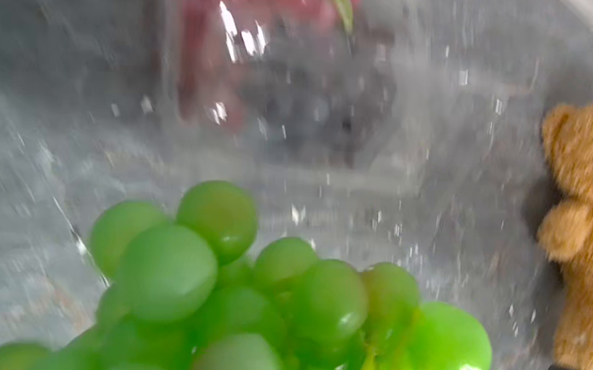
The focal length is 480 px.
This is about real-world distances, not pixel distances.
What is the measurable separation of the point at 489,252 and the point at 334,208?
19.7cm

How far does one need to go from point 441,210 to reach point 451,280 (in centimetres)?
6.1

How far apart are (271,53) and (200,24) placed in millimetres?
37

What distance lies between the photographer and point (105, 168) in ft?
0.887

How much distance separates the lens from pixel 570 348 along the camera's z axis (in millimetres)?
444

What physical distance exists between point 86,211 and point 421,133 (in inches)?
10.24

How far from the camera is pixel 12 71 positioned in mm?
253

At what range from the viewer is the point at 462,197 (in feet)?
1.426

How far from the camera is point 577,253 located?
48.7cm

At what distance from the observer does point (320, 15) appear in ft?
0.868

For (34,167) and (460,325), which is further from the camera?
(34,167)

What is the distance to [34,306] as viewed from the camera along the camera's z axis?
0.249 metres

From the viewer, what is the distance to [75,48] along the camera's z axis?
26.7 cm

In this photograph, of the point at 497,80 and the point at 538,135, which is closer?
the point at 497,80

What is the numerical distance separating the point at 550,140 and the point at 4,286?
51.1 cm

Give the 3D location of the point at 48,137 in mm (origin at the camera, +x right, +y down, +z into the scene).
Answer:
(-116, -21, 258)

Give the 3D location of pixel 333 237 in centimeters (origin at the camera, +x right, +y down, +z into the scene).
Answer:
(2.9, 3.6, 34.8)

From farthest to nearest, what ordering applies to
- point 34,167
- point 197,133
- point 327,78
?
point 197,133, point 327,78, point 34,167

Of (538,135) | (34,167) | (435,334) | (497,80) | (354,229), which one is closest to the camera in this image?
(435,334)

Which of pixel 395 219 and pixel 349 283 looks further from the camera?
pixel 395 219

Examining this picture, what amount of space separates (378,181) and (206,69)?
0.167 m

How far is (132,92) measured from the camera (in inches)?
11.05

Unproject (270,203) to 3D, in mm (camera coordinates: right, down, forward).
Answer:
(-15, 12, 321)
